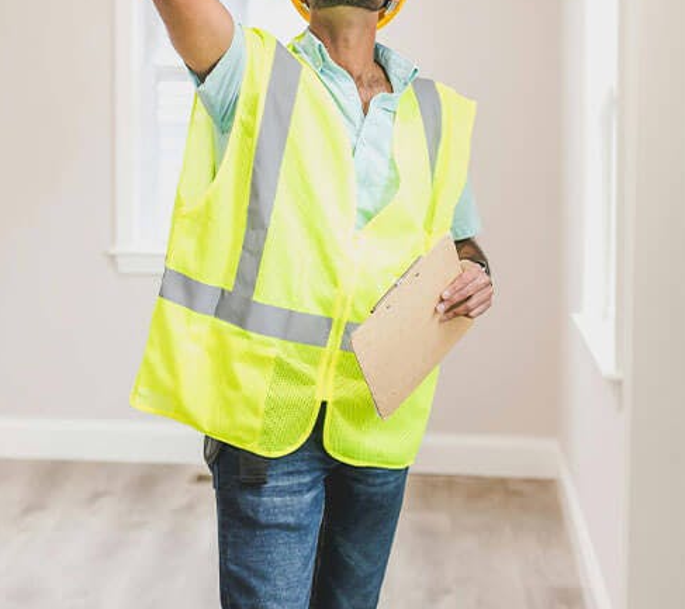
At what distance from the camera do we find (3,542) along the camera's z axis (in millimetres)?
4587

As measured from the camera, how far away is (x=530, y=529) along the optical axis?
481cm

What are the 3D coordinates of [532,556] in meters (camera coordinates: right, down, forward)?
(0.58, 0.77, 4.52)

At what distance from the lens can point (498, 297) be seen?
543 cm

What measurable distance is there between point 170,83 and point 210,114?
3605mm

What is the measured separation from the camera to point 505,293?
547cm

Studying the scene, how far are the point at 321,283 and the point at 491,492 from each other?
3.23 metres

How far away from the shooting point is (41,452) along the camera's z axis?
18.7 ft

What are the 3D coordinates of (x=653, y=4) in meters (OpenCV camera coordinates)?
(0.58, -0.56, 2.71)

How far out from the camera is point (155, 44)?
223 inches

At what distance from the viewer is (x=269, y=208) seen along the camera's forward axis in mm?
2122

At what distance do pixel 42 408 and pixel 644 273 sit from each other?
346cm

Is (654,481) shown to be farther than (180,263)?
Yes

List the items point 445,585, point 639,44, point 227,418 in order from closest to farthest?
point 227,418 → point 639,44 → point 445,585

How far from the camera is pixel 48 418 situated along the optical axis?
5.71 metres

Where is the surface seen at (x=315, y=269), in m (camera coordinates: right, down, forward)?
(-0.04, -0.05, 2.15)

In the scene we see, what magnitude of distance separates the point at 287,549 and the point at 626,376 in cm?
103

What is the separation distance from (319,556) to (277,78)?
75 centimetres

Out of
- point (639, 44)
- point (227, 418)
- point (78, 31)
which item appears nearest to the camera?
point (227, 418)

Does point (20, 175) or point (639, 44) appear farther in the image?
point (20, 175)

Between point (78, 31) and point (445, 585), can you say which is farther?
point (78, 31)

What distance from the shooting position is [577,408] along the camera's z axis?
4.84 m

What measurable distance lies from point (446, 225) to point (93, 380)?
3.60 meters
